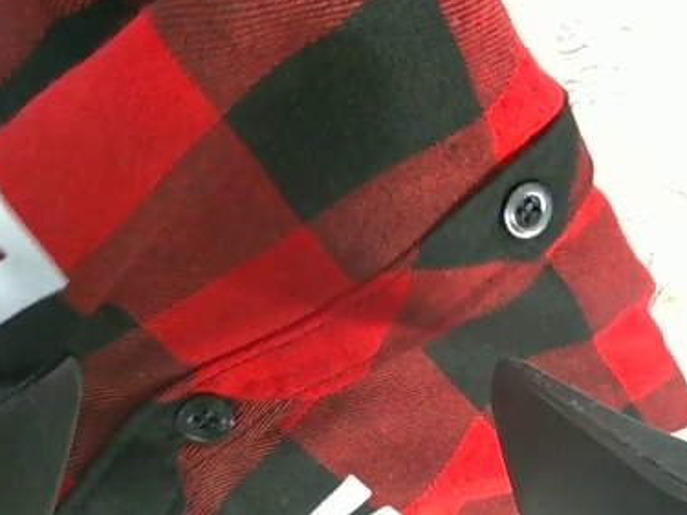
The depth at the shirt at 270,193 is 0.13 m.
Of the spot at 495,105 and the spot at 327,28, the one nearer the lens is the spot at 327,28.
Depth-wise, the spot at 268,464 exceeds the spot at 316,215 by 0.03 m.
The actual distance between the spot at 541,407 and the shirt at 270,193 is close to 0.06 m.
Looking at the spot at 541,407 and the spot at 535,83, the one further back is the spot at 535,83.
The spot at 231,198 sits 0.13 m from the camera.
The spot at 327,28 and the spot at 316,215 sit about 0.03 m from each other.
